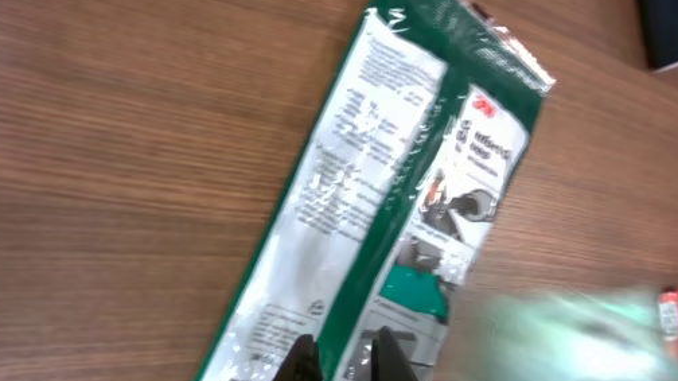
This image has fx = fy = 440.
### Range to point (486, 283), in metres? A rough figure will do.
0.28 metres.

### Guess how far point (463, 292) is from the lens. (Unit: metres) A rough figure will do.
0.27 metres.

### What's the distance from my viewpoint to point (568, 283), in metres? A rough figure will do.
0.31 metres.

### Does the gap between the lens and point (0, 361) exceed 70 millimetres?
Yes.

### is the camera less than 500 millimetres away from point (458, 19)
Yes.

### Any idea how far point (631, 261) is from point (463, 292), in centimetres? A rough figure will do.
17 centimetres.

